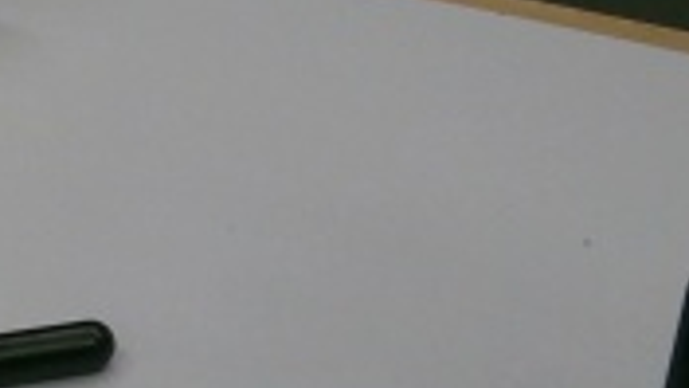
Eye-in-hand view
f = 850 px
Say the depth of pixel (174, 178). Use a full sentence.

Pixel (174, 178) lies at roughly 269 millimetres from the camera.

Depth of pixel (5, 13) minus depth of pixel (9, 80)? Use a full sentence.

Taking pixel (9, 80) as the reference, pixel (5, 13) is farther away by 50 millimetres.

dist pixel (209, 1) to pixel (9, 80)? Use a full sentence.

Pixel (209, 1) and pixel (9, 80) are 120 millimetres apart.

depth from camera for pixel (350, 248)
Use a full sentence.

In camera coordinates, pixel (350, 248) has a depth of 251 millimetres.

